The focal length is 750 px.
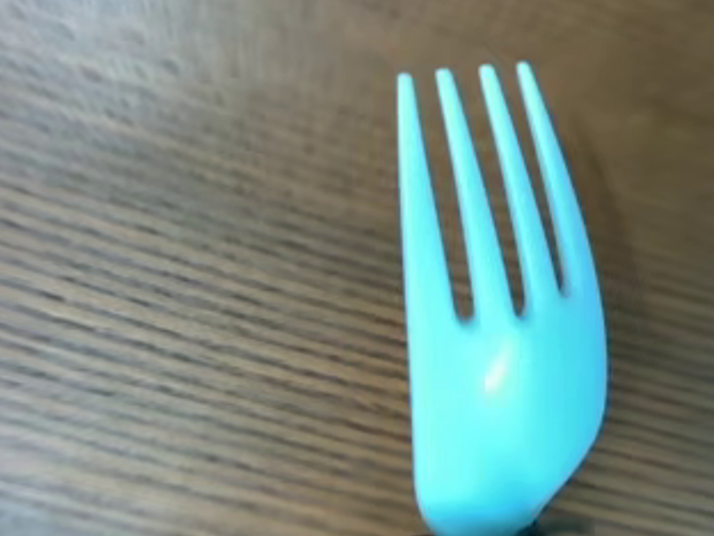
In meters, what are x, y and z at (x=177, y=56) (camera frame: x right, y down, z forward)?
(-0.023, -0.028, 0.105)

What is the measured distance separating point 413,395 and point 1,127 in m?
0.066

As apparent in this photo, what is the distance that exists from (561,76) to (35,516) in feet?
0.336

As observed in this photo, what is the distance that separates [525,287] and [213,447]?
0.053 m

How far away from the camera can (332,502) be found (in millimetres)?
117

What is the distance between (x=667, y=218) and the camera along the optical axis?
4.06 inches

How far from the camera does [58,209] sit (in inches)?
4.38

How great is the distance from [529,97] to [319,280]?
39mm

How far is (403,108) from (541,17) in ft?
0.073

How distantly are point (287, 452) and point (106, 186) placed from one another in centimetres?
4.6

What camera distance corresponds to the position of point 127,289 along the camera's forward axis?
113 millimetres

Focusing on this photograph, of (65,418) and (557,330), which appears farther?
(65,418)

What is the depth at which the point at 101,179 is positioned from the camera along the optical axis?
0.110 m

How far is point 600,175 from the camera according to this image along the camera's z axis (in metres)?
0.103

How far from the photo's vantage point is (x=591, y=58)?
0.100 m

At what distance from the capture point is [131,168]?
4.29 inches

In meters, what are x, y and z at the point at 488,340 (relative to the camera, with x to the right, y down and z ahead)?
(0.018, 0.010, 0.098)

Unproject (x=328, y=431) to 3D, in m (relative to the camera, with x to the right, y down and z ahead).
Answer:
(-0.004, 0.025, 0.114)

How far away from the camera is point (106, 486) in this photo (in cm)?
11.9
